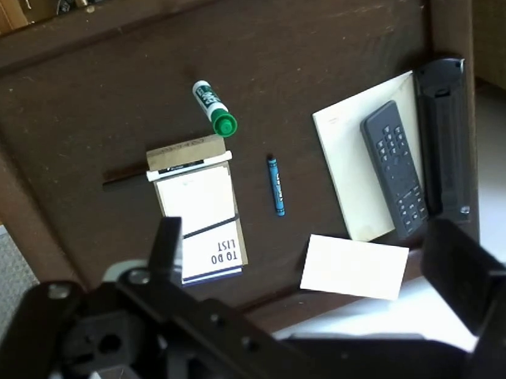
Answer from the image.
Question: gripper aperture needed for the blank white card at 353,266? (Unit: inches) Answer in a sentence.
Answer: The width of the blank white card at 353,266 is 2.9 inches.

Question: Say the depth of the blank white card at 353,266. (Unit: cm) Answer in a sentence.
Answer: In camera coordinates, the blank white card at 353,266 has a depth of 56.6 centimetres.

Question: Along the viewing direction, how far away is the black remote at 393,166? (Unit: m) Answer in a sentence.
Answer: In this image, the depth of the black remote at 393,166 is roughly 0.489 metres.

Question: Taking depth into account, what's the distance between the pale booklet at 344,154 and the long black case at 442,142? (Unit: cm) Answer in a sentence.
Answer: The actual distance between the pale booklet at 344,154 and the long black case at 442,142 is close to 10.1 centimetres.

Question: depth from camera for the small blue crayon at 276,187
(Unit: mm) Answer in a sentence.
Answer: The distance between the lens and the small blue crayon at 276,187 is 506 millimetres.

